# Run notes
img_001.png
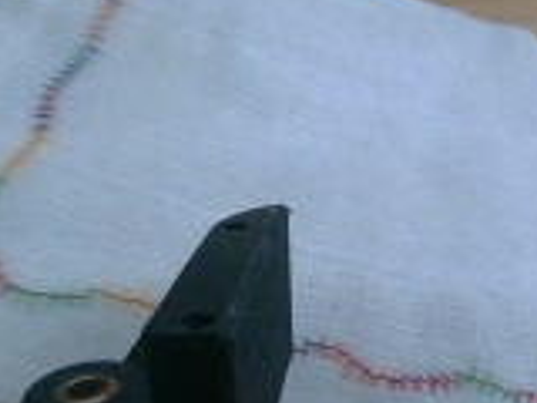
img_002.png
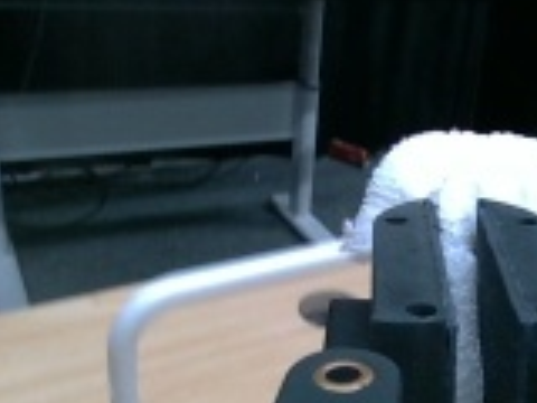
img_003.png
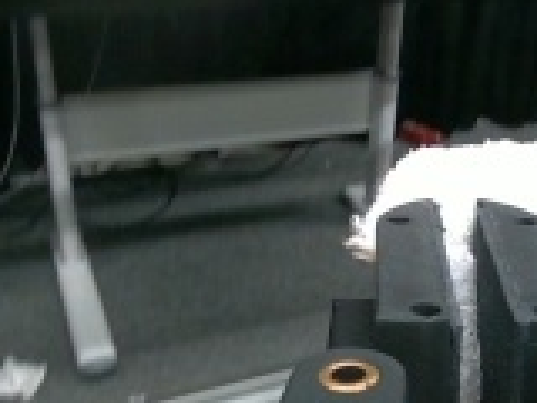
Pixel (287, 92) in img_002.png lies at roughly 1.910 meters from the camera.
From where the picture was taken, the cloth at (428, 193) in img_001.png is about 0.177 meters away.
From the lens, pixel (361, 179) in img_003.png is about 2.088 meters away.
